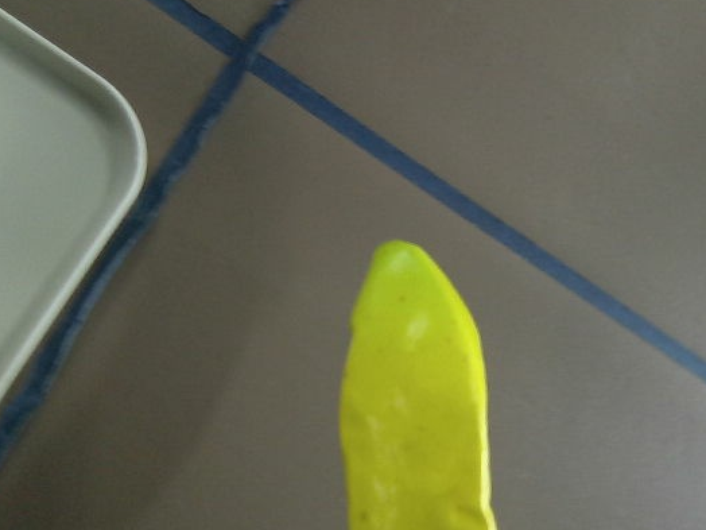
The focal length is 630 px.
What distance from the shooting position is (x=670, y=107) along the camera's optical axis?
0.346 metres

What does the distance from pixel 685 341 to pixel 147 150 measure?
0.290m

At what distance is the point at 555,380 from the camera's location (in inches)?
12.22

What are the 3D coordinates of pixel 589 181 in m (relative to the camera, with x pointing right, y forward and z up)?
(0.124, 0.326, 0.044)

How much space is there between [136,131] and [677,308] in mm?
287

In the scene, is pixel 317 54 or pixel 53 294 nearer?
pixel 53 294

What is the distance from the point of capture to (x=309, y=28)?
0.289 m

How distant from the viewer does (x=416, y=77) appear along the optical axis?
0.303m

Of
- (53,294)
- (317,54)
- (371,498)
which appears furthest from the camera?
(317,54)

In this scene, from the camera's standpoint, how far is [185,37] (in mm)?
273

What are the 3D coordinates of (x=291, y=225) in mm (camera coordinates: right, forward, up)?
(-27, 279, 17)

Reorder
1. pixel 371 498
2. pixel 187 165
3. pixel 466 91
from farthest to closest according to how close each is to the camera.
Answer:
pixel 466 91 → pixel 187 165 → pixel 371 498

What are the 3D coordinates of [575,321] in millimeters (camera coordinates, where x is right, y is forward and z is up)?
(114, 317, -29)

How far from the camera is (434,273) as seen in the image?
173 millimetres

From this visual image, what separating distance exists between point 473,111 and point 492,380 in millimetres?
133

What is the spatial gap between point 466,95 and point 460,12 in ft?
0.135

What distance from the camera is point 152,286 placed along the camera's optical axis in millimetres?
260

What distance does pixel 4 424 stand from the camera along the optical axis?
0.787 feet

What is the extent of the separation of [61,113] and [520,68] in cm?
21.5

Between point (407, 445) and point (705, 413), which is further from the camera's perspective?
point (705, 413)

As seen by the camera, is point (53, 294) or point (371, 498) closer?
point (371, 498)

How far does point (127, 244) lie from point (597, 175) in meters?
0.234

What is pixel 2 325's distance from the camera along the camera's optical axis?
9.47 inches
